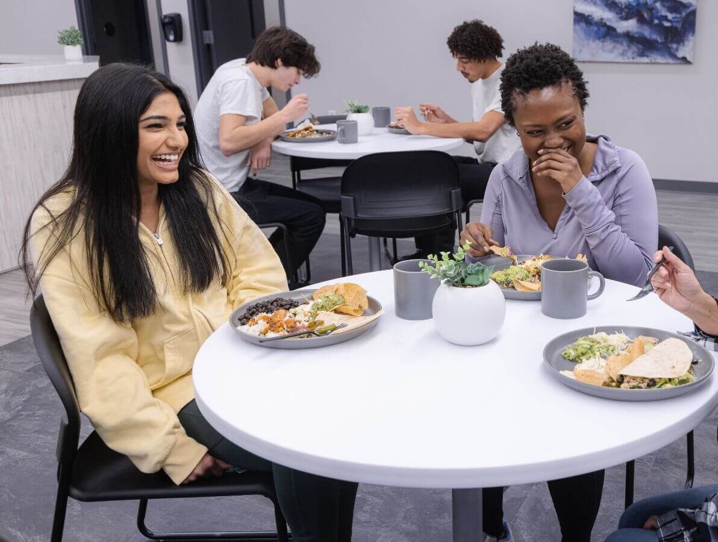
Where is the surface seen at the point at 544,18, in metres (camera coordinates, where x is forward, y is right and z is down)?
(5.81, 1.44, -1.97)

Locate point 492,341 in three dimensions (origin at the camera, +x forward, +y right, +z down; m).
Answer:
(1.32, 0.24, 0.12)

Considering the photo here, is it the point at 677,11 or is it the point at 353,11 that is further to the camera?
the point at 353,11

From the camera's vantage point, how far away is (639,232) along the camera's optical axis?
1710 mm

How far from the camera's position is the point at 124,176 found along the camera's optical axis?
5.22 ft

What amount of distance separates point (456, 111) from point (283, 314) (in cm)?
528

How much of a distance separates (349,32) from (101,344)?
18.9 ft

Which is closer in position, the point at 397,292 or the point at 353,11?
the point at 397,292

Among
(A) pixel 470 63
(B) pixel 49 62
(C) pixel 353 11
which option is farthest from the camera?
(C) pixel 353 11

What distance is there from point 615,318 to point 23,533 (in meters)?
1.69

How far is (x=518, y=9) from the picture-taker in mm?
5879

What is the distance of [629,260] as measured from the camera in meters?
1.66

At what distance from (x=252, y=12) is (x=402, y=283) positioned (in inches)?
265

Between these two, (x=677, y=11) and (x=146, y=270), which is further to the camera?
(x=677, y=11)

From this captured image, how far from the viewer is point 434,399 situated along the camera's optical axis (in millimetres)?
1116

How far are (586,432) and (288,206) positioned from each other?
2.50 m

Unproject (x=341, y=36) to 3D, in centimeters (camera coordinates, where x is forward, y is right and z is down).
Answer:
(676, -16, -213)

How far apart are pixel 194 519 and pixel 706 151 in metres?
4.84

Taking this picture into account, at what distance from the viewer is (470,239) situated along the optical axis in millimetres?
1778

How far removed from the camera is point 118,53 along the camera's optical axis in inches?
308

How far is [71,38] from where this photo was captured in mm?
4855

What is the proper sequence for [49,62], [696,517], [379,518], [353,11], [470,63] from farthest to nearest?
[353,11]
[49,62]
[470,63]
[379,518]
[696,517]

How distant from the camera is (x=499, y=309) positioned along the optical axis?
1271 mm
